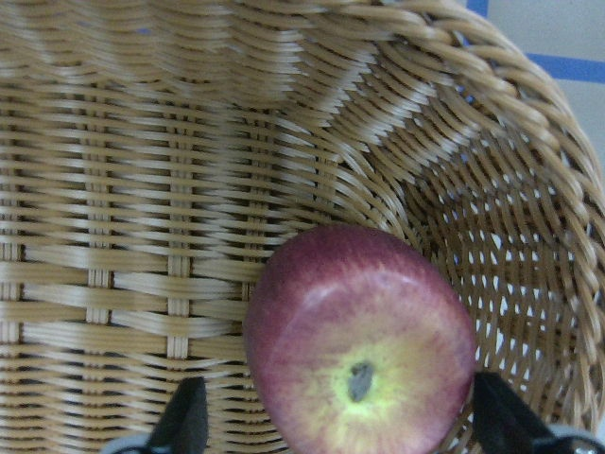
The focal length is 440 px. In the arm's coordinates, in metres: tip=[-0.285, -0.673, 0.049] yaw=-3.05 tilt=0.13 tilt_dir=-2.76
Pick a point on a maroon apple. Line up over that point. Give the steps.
Maroon apple: at (360, 335)
Going straight down, the gripper lands at: (336, 385)
Offset right in the picture ≈ 0.002 m
Offset up in the picture ≈ 0.029 m
Picture right, in the arm's axes = (cos(yaw), sin(yaw)) = (cos(-3.05), sin(-3.05)) = (-0.996, -0.091)
Picture up, in the arm's axes = (-sin(yaw), cos(yaw)) = (0.091, -0.996)
Move = offset right · picture right + offset up · picture up = 0.002 · (-0.996, -0.091) + 0.029 · (0.091, -0.996) = (0.001, -0.029) m
New position = tip + move = (-0.285, -0.673) + (0.001, -0.029) = (-0.284, -0.702) m
Length of the move = √(0.001² + (-0.029)²) = 0.029 m
Lined up before the move (within 0.02 m)? 0.029 ≥ 0.02, so no
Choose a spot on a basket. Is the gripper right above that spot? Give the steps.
Basket: at (180, 136)
Going straight down, the gripper lands at: (336, 385)
Offset right in the picture ≈ -0.057 m
Offset up in the picture ≈ 0.095 m
Picture right, in the arm's axes = (cos(yaw), sin(yaw)) = (cos(-3.05), sin(-3.05)) = (-0.996, -0.091)
Picture up, in the arm's axes = (-sin(yaw), cos(yaw)) = (0.091, -0.996)
Move = offset right · picture right + offset up · picture up = -0.057 · (-0.996, -0.091) + 0.095 · (0.091, -0.996) = (0.065, -0.089) m
New position = tip + move = (-0.285, -0.673) + (0.065, -0.089) = (-0.220, -0.762) m
Length of the move = √(0.065² + (-0.089)²) = 0.110 m
Lined up (within 0.02 m)? 0.110 ≥ 0.02, so no
